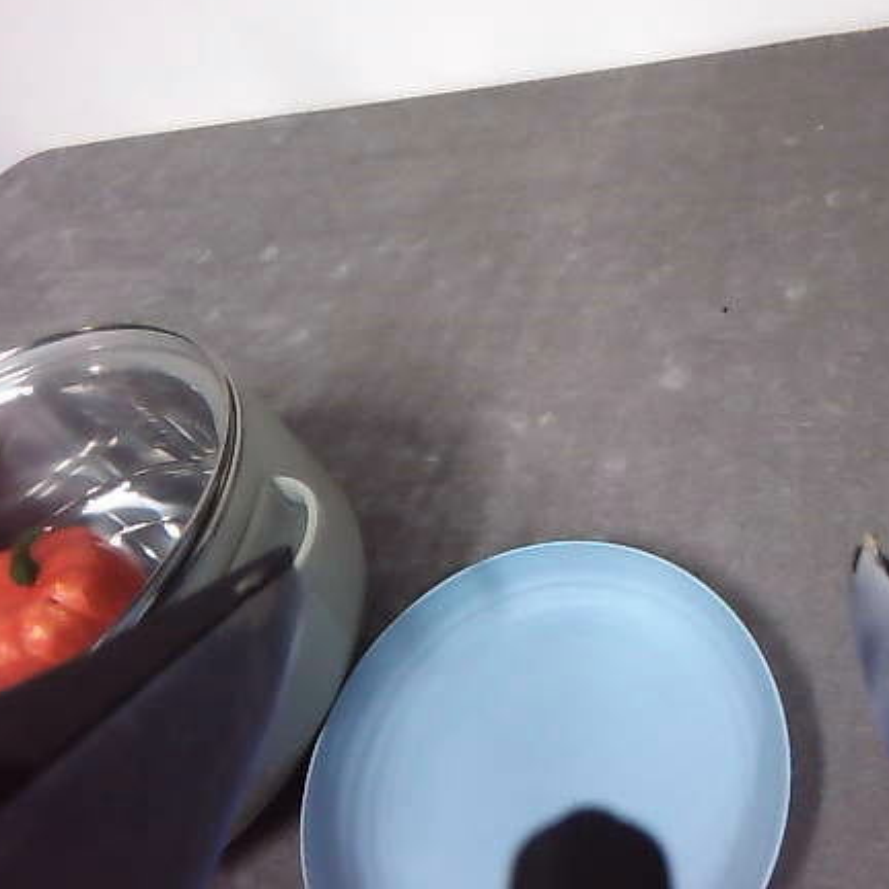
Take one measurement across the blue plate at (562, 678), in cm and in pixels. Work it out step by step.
True size ≈ 19.5 cm
Edges: (330, 715), (783, 715)
Apparent size = 783 - 330 = 453 px
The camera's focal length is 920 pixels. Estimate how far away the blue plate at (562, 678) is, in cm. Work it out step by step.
Depth = focal length × true size / apparent size = 920 × 19.5 / 453 = 39.6 cm
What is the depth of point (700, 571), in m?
0.432
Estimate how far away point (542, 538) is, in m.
0.471
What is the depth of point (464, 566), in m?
0.473
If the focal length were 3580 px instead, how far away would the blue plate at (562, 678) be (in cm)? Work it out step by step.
Depth = focal length × true size / apparent size = 3580 × 19.5 / 453 = 154.1 cm
